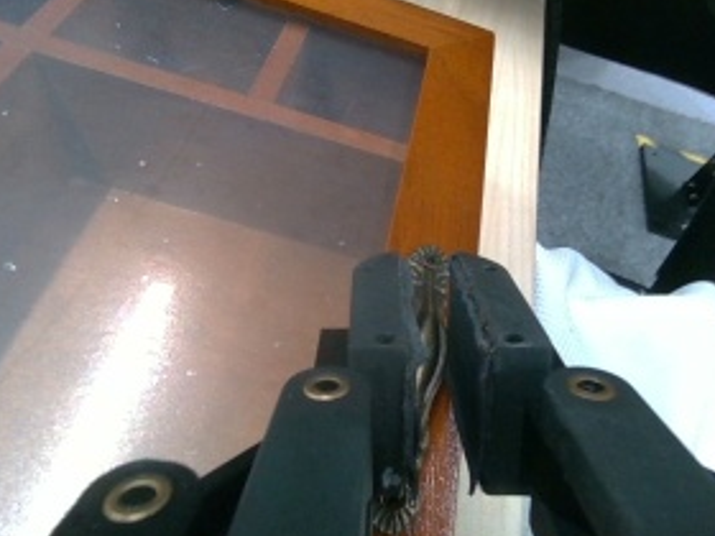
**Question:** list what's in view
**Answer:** black gripper, glass panel with wooden frame, light wood surface, white fabric, grey floor

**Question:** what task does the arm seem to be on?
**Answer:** unclear, gripper is held over a framed panel's edge

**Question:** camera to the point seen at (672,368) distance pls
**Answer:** 24.1 cm

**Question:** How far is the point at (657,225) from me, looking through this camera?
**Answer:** 132.0 cm

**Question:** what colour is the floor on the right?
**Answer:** The floor on the right is grey.

